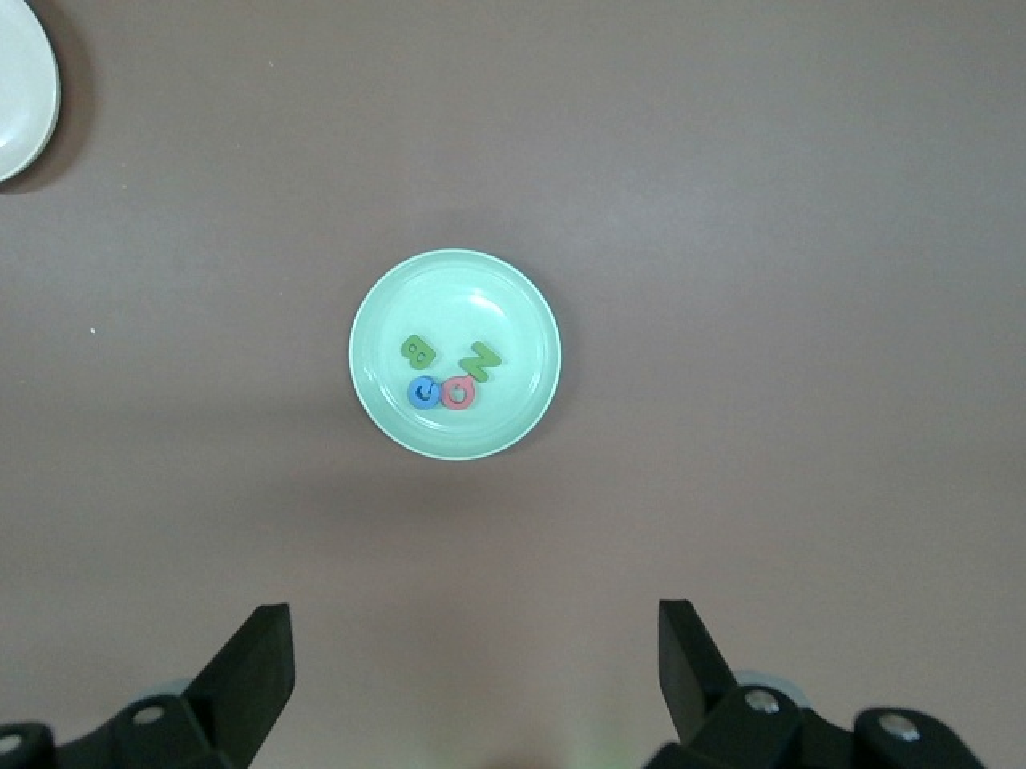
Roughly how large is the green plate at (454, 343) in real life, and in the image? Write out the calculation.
Real size ≈ 19.7 cm
Opposite edges: (350, 354), (560, 354)
Apparent size = 560 - 350 = 210 px
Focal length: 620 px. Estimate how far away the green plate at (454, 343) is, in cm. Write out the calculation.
Distance = focal length × real size / apparent size = 620 × 19.7 / 210 = 58.2 cm
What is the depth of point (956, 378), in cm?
59.3
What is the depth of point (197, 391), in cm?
61.6
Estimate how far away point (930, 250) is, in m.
0.576
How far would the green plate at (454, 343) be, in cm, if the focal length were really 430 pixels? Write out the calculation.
Distance = focal length × real size / apparent size = 430 × 19.7 / 210 = 40.3 cm
